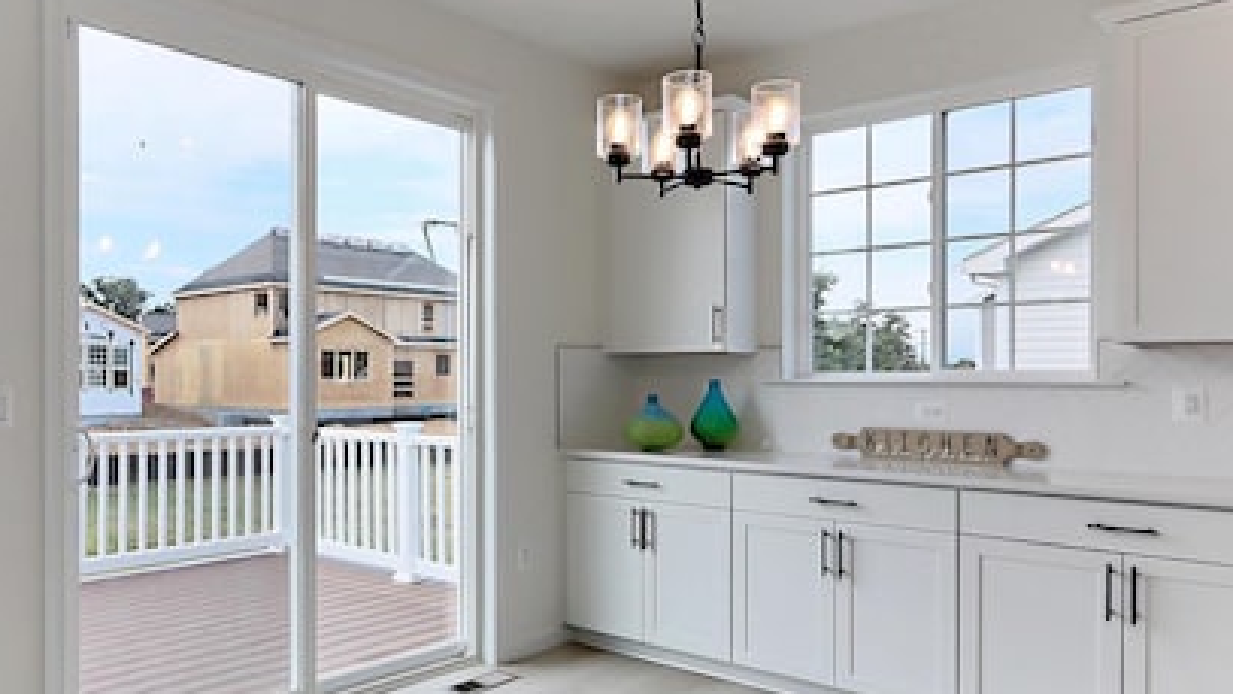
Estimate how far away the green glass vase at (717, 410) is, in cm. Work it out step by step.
Endpoints: (714, 378), (714, 452)
Physical size ≈ 34.3 cm
Size in pixels = 452 - 378 = 74 px
Focal length ≈ 940 px
Depth = focal length × physical size / size in pixels = 940 × 34.3 / 74 = 435.7 cm
